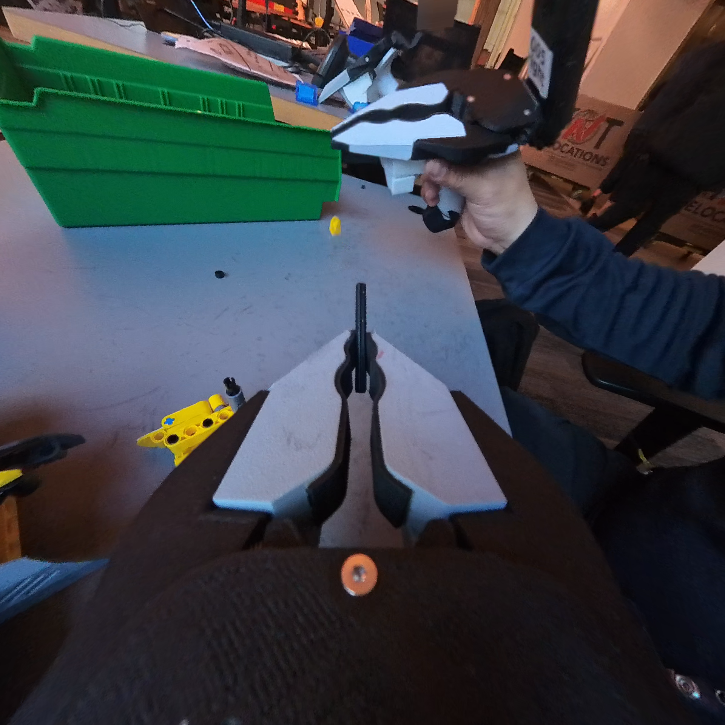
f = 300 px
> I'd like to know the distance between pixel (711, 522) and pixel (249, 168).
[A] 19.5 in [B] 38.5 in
A
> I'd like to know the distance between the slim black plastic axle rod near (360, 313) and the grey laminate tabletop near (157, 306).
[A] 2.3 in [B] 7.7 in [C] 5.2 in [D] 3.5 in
B
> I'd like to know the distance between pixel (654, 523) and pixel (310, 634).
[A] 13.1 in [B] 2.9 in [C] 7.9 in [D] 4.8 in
A
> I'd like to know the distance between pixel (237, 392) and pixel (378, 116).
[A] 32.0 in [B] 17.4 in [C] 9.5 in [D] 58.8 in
C
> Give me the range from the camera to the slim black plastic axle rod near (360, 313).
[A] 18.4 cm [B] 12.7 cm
B
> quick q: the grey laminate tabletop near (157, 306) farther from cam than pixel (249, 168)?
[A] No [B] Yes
A
